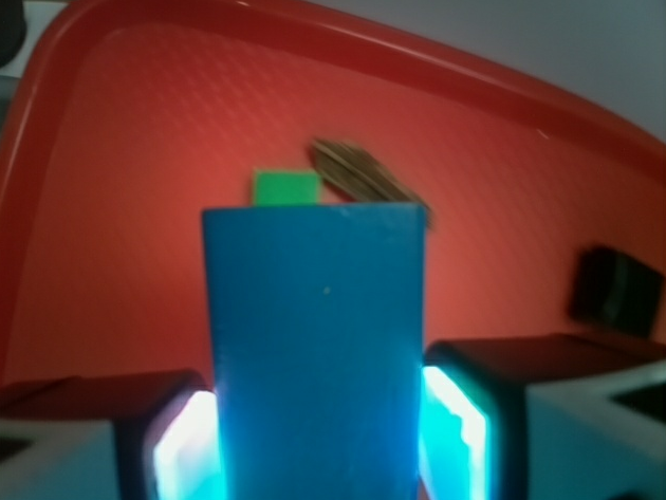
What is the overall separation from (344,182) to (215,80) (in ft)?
0.269

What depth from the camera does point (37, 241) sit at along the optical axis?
0.154 metres

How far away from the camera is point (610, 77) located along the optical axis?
0.676 ft

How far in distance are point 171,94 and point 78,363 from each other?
139 millimetres

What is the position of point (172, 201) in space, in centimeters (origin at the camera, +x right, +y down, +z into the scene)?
(-7.8, -2.4, 16.5)

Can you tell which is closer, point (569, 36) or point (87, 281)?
point (87, 281)

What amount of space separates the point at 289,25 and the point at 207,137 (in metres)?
0.067

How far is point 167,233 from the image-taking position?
164 millimetres

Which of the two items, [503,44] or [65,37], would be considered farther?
[503,44]

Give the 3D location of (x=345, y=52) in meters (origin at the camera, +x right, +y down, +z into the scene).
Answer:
(0.006, -0.099, 0.173)

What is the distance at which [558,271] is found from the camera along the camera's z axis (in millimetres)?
194

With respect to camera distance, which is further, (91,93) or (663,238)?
(663,238)

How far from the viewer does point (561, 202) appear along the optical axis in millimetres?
196

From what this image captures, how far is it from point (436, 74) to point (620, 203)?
137 millimetres

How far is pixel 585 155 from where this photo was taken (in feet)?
0.655

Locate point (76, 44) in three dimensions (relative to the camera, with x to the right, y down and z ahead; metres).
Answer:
(-0.126, -0.102, 0.155)

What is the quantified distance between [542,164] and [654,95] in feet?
0.368

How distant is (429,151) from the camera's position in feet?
0.606

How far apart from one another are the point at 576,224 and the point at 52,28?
294mm

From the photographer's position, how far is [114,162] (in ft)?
0.529

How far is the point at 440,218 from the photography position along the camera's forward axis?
0.185 metres
